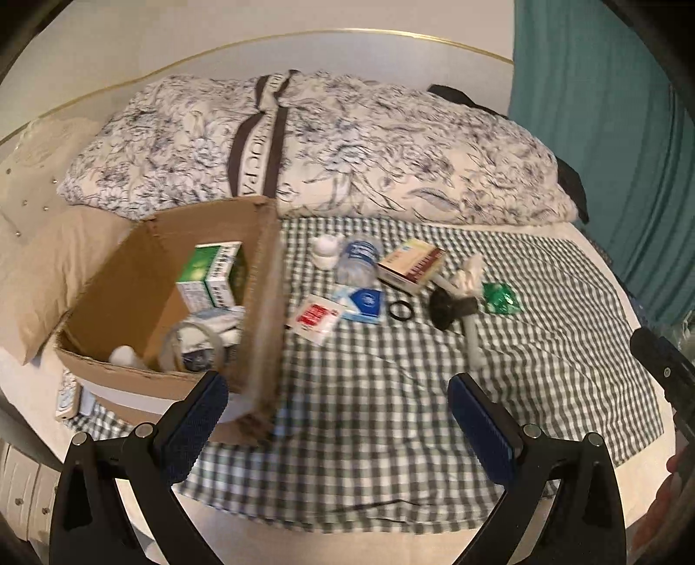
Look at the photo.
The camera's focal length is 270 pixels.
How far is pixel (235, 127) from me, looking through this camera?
Estimated at 0.485 meters.
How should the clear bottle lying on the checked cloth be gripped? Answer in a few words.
Gently around its sides, without crushing it.
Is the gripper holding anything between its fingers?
No, there is nothing held between the gripper's fingers.
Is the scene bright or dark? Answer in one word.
Bright
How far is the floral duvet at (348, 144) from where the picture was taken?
It's 0.515 meters away.
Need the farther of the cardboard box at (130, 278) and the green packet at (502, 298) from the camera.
Probably the green packet.
